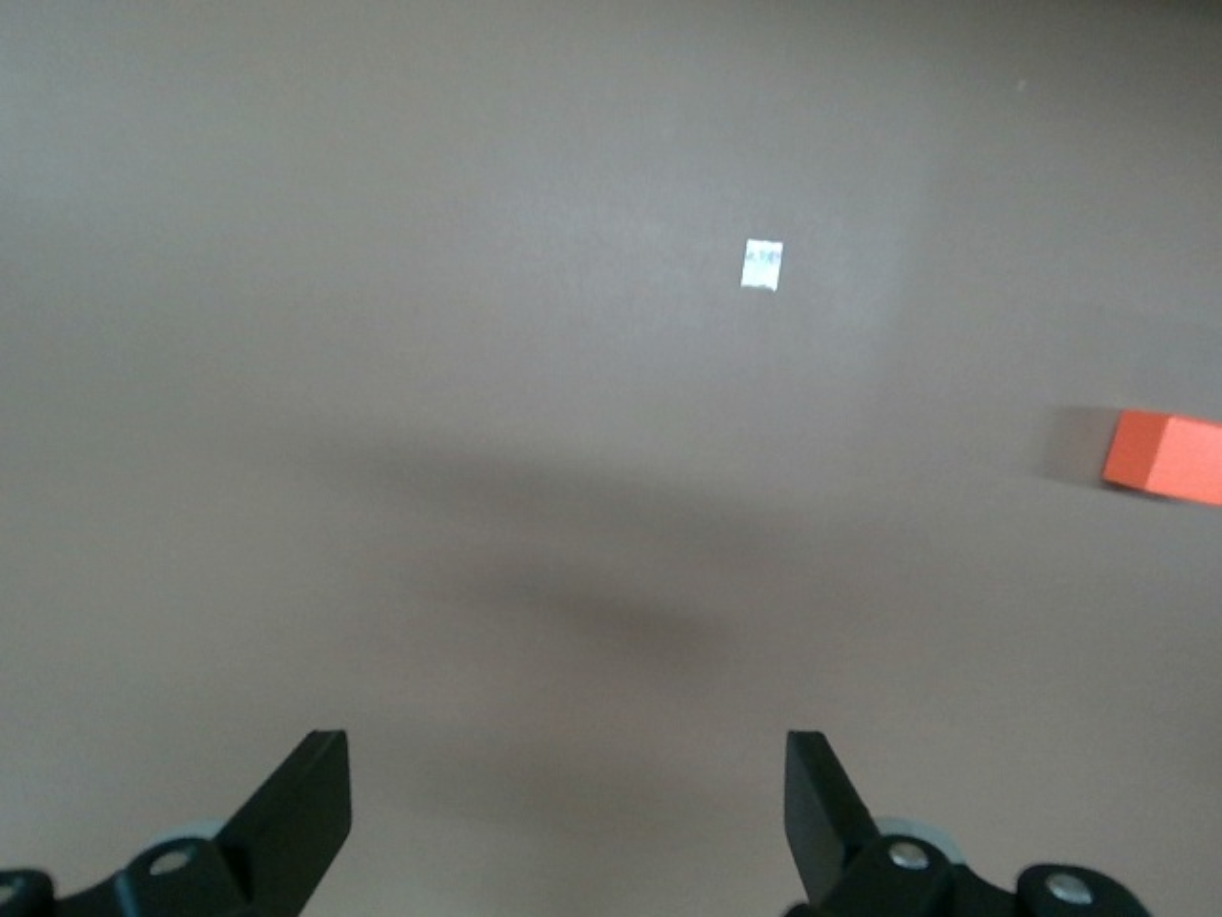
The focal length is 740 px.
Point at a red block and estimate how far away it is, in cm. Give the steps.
Pixel: (1165, 453)
Opposite edges: (1161, 493), (1175, 416)
Apparent span = √((1175 − 1161)² + (493 − 416)²) = 78 px
True span ≈ 4.8 cm
Depth = focal length × true span ÷ apparent span = 740 × 4.8 ÷ 78 = 45.5 cm
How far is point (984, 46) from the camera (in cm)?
45.9
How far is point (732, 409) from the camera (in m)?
0.504
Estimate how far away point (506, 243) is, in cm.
49.1
